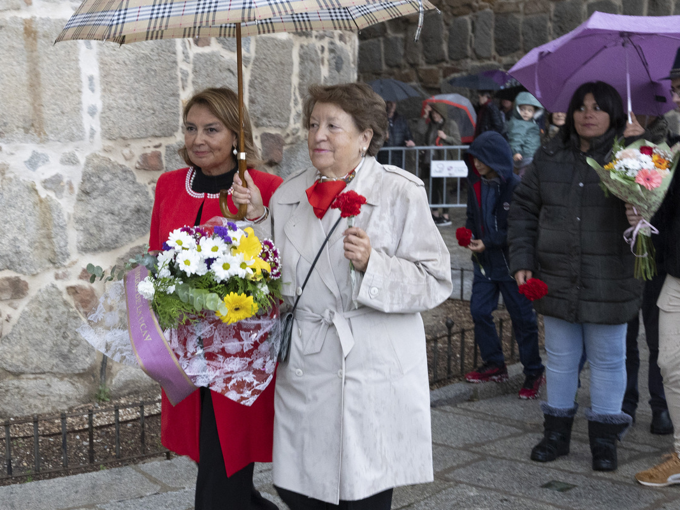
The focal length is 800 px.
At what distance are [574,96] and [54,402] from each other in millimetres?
3479

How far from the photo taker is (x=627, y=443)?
4.56 meters

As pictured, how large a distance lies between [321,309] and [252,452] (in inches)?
26.7

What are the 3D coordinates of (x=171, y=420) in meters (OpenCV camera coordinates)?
(-0.67, 0.66, 3.19)

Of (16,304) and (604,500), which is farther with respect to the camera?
(16,304)

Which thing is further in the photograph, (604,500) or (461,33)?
(461,33)

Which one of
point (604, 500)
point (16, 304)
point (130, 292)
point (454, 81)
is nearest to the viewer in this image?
point (130, 292)

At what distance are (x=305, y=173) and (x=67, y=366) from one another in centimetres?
257

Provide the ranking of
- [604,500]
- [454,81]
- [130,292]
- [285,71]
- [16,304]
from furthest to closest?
[454,81], [285,71], [16,304], [604,500], [130,292]

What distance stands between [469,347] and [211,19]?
452 centimetres

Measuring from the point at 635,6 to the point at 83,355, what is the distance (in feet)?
31.6

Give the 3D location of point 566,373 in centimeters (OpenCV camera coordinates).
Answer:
(122, 64, 428)

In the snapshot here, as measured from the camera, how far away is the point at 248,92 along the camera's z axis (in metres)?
5.37

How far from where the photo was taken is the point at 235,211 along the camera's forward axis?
3.18 metres

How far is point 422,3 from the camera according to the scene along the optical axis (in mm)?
2811

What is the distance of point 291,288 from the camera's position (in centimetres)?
278

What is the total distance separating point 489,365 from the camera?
5.70 meters

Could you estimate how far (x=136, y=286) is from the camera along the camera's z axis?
2728 mm

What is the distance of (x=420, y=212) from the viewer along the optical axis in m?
2.78

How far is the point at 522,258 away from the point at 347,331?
1.83 meters

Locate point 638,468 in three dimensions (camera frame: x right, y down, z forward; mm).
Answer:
(1564, 1118, 4167)

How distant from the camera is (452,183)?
43.4 ft

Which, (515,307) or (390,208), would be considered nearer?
(390,208)
